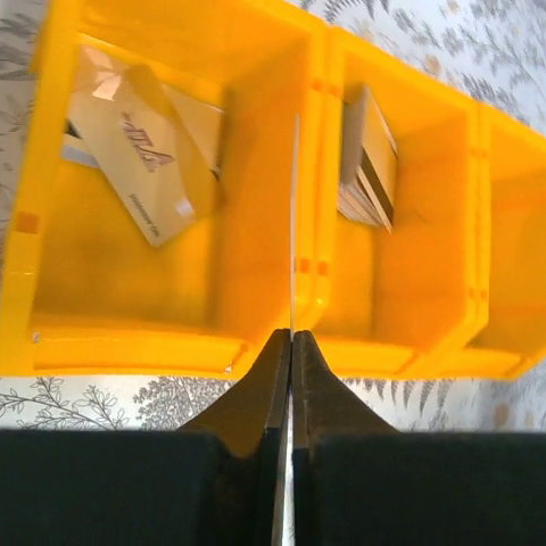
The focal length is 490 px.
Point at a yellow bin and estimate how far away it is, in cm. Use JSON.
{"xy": [118, 306], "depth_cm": 24.9}
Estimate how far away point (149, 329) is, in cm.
21.5
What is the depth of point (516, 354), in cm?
35.4
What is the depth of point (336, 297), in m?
0.324
